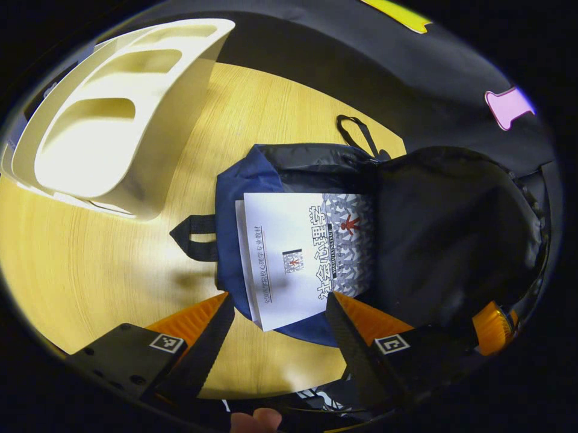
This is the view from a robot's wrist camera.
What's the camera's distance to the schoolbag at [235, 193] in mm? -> 223 mm
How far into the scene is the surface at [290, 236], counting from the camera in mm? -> 201 mm
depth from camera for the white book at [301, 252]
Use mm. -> 204 mm
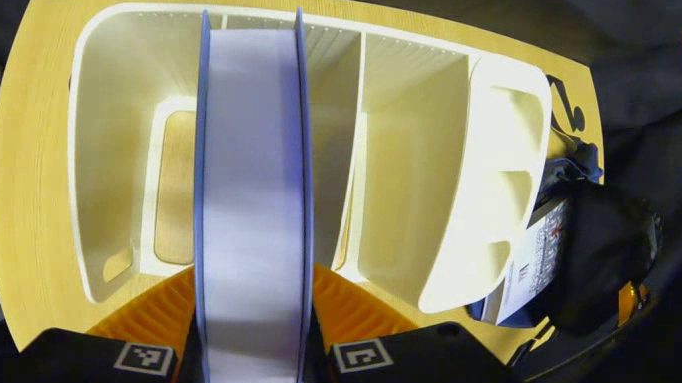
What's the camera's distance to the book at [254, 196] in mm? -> 104 mm
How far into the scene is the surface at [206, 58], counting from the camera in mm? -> 97 mm
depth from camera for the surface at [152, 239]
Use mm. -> 275 mm
